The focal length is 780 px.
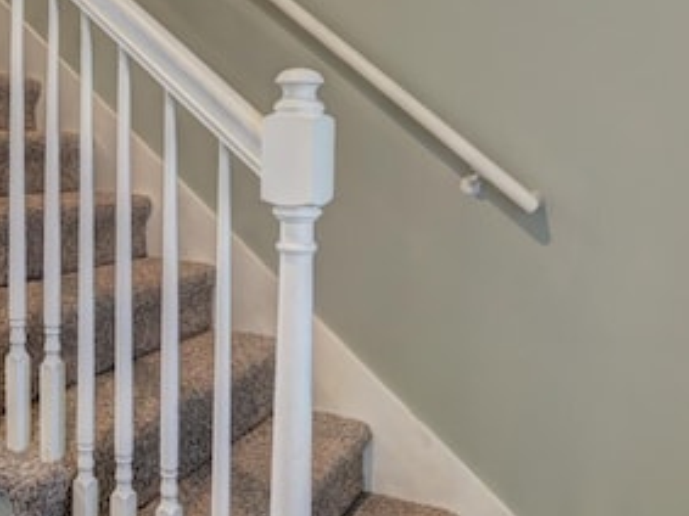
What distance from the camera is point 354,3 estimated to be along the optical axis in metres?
1.99

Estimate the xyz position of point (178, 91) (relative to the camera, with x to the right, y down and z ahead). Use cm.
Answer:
(-26, -26, 117)

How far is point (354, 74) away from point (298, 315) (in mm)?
1053

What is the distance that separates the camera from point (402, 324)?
206 centimetres

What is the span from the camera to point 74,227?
75.8 inches

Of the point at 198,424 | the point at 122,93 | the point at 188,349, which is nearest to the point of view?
the point at 122,93

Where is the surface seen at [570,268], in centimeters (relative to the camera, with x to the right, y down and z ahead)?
(50, 2, 191)

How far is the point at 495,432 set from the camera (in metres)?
2.01

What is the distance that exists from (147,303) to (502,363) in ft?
2.83

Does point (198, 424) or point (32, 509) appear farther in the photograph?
point (198, 424)

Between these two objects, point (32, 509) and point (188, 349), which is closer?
point (32, 509)

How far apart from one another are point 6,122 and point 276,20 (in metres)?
0.89

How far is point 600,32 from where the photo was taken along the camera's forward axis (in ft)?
5.97

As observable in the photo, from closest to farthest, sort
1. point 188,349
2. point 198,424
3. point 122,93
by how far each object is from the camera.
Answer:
point 122,93 → point 198,424 → point 188,349

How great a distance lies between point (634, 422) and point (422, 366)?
47 centimetres

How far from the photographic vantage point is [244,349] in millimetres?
2022

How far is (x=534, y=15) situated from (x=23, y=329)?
4.36 ft

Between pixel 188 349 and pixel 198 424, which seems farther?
pixel 188 349

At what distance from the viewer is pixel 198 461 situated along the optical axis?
5.58 ft

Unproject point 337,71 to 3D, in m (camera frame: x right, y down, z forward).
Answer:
(-0.02, -0.49, 2.02)

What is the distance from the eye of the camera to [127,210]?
48.8 inches

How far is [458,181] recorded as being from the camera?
77.0 inches

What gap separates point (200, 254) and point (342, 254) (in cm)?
45
